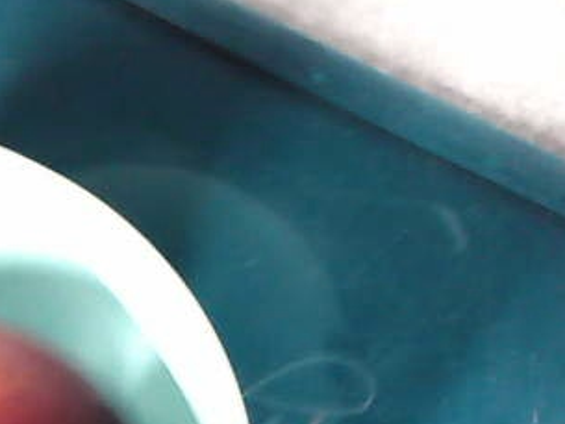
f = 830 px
The spot at [86, 50] is it farther from camera than the spot at [78, 308]? Format: JSON
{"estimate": true}
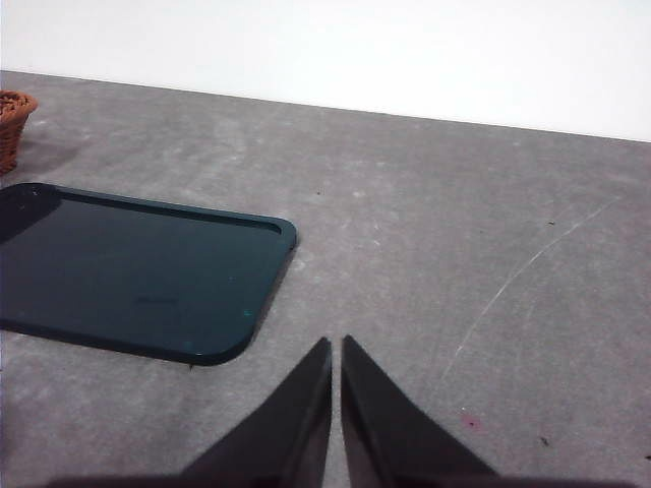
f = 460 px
The spot at [343, 179] is it farther from camera than the spot at [156, 423]? Format: JSON
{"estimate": true}
